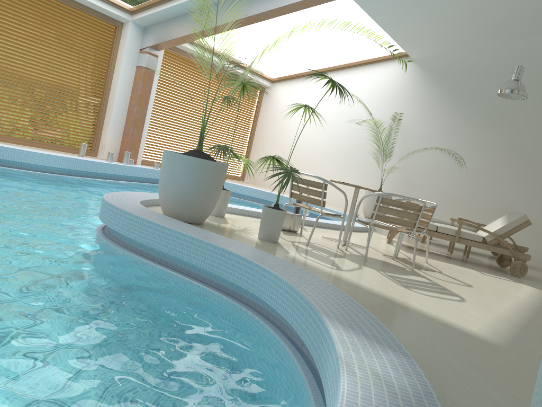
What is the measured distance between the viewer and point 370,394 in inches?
61.1

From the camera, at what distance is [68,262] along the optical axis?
132 inches

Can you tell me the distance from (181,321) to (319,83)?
1173 cm

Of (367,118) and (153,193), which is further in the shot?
(367,118)

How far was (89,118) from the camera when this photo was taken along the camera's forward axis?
10387mm

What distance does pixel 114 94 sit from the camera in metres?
10.3

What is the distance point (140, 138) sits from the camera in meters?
10.7

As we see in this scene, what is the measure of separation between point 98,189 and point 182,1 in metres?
4.31

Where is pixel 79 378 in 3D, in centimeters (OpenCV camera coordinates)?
(-77, 70, 188)

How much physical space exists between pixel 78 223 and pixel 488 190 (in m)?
9.27

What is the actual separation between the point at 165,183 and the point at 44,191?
8.14ft

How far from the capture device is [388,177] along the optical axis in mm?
12194

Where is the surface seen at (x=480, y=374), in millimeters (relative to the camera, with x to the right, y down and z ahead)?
(996, 810, 2227)

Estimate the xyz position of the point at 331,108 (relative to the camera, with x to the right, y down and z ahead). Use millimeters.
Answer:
(1699, -2672, 13276)

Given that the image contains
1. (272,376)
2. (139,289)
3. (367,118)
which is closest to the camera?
(272,376)

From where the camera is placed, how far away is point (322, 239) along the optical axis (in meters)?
5.69

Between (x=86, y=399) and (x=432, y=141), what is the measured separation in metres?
11.1

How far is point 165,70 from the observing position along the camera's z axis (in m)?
11.7

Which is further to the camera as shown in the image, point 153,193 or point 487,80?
point 487,80

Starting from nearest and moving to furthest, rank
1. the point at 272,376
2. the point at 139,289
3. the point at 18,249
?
the point at 272,376 → the point at 139,289 → the point at 18,249

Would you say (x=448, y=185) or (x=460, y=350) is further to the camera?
(x=448, y=185)

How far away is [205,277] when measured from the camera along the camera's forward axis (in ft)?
11.9

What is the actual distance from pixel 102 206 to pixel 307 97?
10221 mm
